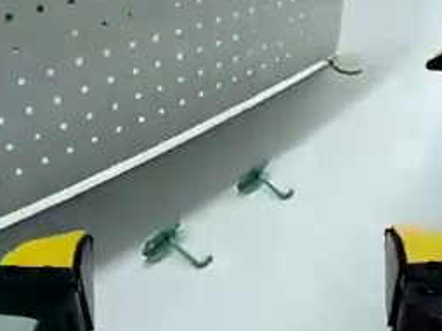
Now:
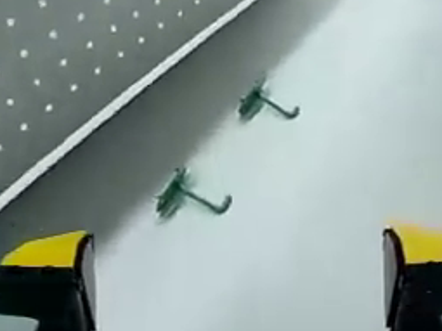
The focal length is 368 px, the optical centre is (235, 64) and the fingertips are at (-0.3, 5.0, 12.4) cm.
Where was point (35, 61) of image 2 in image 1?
[65, 108]
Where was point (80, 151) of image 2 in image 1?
[89, 195]
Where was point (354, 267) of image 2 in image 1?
[342, 328]
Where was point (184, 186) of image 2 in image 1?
[173, 239]
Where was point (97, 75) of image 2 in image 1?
[118, 133]
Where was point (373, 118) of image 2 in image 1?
[364, 208]
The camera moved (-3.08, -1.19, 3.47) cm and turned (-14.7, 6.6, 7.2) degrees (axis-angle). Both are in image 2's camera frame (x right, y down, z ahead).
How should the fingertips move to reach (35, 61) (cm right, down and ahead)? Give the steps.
In image 1: (65, 108)
Lens distortion: too large to triangulate
Depth ≈ 23.0 cm
Right of the camera ≈ -14.0 cm
Down from the camera ≈ -0.2 cm
Offset = (right, down, depth) - fingertips = (-14.0, -0.2, 23.0) - (-0.3, 5.0, 12.4) = (-13.7, -5.2, 10.6) cm
Would the fingertips close on that exact spot? no
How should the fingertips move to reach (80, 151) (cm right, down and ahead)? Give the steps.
In image 1: (89, 195)
Lens distortion: too large to triangulate
Depth ≈ 28.1 cm
Right of the camera ≈ -12.9 cm
Down from the camera ≈ 7.3 cm
Offset = (right, down, depth) - fingertips = (-12.9, 7.3, 28.1) - (-0.3, 5.0, 12.4) = (-12.6, 2.3, 15.7) cm
Would the fingertips close on that exact spot? no
